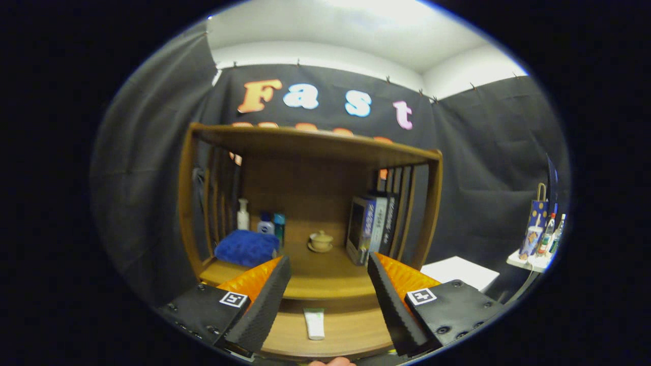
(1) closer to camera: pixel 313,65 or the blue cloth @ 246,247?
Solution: the blue cloth @ 246,247
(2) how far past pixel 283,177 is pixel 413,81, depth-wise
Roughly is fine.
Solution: 33 inches
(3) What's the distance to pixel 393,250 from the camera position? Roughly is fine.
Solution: 19 inches
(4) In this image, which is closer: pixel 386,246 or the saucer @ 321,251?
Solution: pixel 386,246
